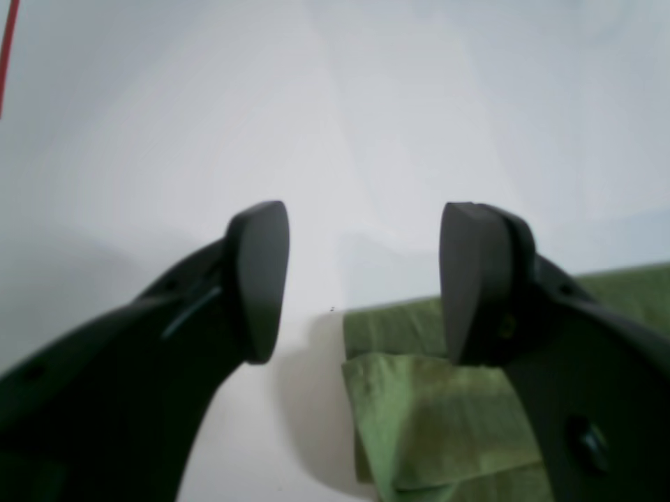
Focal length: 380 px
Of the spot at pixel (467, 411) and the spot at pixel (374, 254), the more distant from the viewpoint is the spot at pixel (374, 254).
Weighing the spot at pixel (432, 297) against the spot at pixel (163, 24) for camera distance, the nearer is the spot at pixel (432, 297).
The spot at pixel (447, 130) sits 0.216 metres from the camera.
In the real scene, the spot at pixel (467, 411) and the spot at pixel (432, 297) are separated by 0.058 metres, point to point.
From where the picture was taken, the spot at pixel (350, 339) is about 0.203 metres away.
